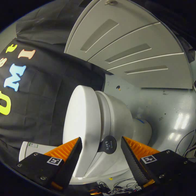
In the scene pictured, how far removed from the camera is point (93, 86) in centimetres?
116.3

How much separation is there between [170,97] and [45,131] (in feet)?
4.225

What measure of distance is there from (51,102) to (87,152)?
959 mm

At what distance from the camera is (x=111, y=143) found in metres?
0.166

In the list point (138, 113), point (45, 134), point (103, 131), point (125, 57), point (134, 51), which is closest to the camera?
point (103, 131)

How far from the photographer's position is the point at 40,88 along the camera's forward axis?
35.80 inches

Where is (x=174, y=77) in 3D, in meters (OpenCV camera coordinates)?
(0.321, -0.105, 0.261)

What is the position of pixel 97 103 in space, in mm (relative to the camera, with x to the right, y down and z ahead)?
(-1, 16, 221)

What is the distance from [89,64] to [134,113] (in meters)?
0.933

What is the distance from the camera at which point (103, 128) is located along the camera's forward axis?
0.638ft

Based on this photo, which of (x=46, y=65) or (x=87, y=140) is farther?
(x=46, y=65)

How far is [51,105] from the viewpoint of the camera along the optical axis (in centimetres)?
95.5

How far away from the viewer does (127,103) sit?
66.9 centimetres

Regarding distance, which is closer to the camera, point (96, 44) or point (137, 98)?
point (96, 44)

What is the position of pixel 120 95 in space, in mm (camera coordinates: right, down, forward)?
(198, -24, 761)

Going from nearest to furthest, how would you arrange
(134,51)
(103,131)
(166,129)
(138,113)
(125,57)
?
(103,131)
(134,51)
(125,57)
(166,129)
(138,113)

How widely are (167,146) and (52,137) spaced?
1.176m

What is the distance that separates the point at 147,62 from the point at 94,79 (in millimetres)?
949

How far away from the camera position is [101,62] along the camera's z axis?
15.36 inches

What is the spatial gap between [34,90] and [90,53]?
3.033 feet

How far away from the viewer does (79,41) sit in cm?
25.2

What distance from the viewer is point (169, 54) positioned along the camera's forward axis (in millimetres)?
166

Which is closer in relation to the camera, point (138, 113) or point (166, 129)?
point (166, 129)
